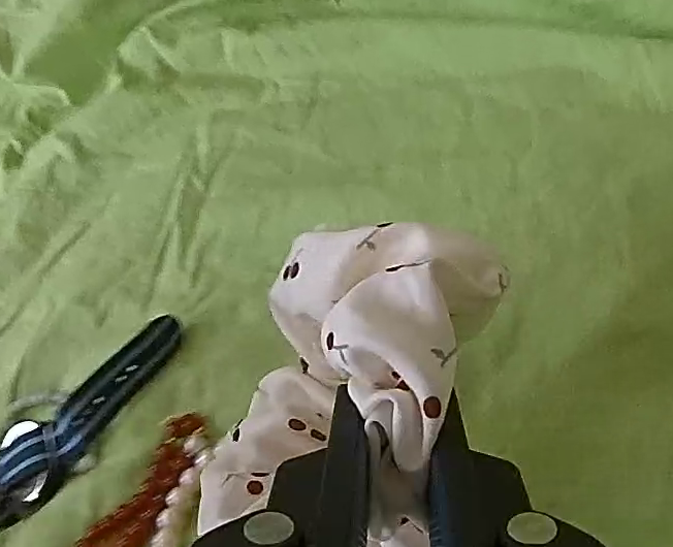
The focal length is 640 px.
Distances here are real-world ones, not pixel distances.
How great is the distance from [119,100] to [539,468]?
0.344 m

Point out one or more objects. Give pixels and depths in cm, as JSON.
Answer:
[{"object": "white cherry-print scrunchie", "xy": [388, 313], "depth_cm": 11.8}]

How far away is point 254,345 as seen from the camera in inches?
9.54

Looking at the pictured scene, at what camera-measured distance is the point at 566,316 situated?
7.23 inches

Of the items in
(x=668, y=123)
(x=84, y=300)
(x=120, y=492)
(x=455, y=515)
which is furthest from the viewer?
(x=84, y=300)

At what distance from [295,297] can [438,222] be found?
102mm

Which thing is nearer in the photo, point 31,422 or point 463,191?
point 463,191

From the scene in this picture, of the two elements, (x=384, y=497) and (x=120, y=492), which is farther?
(x=120, y=492)

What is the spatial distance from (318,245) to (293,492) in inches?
2.64

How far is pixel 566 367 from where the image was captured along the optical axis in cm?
17.5

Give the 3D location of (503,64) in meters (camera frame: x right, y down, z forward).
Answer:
(0.074, -0.094, 0.267)

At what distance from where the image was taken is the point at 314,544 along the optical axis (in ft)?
0.277

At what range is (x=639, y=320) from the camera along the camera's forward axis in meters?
0.170

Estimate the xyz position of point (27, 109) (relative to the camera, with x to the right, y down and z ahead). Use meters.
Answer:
(-0.248, -0.125, 0.450)

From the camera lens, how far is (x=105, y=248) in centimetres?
32.5

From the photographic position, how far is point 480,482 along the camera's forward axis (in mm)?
94

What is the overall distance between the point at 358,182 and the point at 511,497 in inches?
7.61

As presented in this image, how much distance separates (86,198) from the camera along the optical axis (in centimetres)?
37.2
